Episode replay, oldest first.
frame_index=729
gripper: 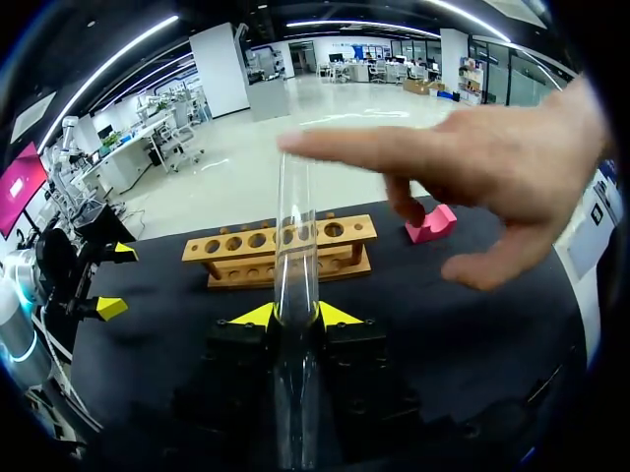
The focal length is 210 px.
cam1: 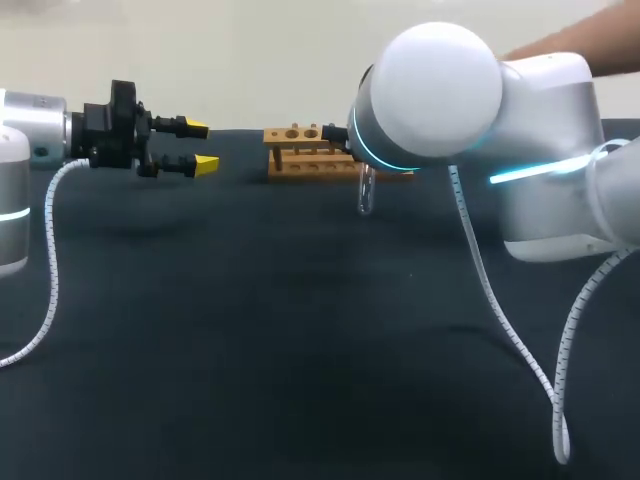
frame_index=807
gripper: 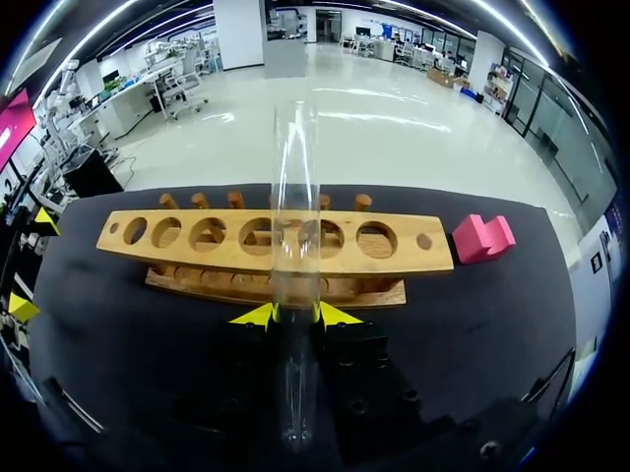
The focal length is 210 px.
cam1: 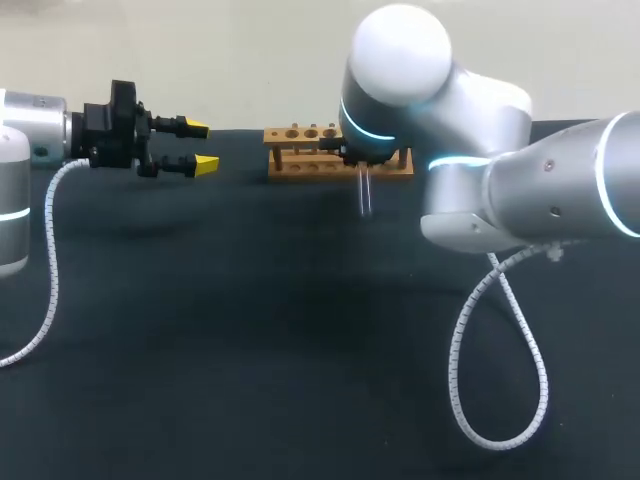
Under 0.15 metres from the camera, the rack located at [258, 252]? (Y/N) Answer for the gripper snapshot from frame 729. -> N
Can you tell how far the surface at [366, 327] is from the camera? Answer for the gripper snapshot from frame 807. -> 0.077 metres
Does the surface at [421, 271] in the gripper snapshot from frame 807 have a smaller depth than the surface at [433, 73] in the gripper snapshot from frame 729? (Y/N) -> Y
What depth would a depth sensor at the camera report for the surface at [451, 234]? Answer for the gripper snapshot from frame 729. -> 0.298 metres
